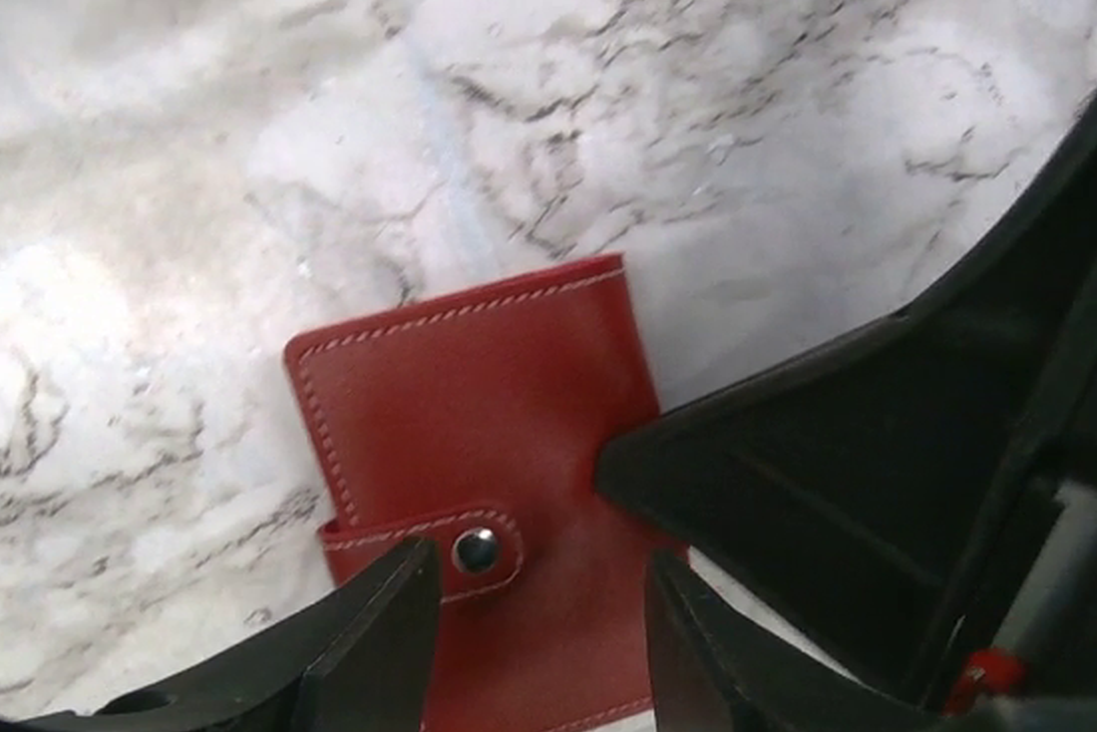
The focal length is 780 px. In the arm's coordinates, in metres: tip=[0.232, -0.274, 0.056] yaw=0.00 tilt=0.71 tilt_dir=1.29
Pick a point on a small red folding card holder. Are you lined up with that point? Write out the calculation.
Small red folding card holder: at (463, 411)
Going straight down, the gripper lands at: (515, 537)
Error right in the image ≈ -0.010 m
Error up in the image ≈ 0.027 m
Image right, in the arm's axes = (cos(yaw), sin(yaw)) = (cos(0.00), sin(0.00)) = (1.000, 0.000)
Image up, in the arm's axes = (-sin(yaw), cos(yaw)) = (0.000, 1.000)
Move = error right × image right + error up × image up = -0.010 × (1.000, 0.000) + 0.027 × (0.000, 1.000) = (-0.010, 0.027) m
Target = tip + move = (0.232, -0.274) + (-0.010, 0.027) = (0.222, -0.247) m
Length of the move = √((-0.010)² + 0.027²) = 0.029 m
Lined up (within 0.02 m)? 0.029 ≥ 0.02, so no
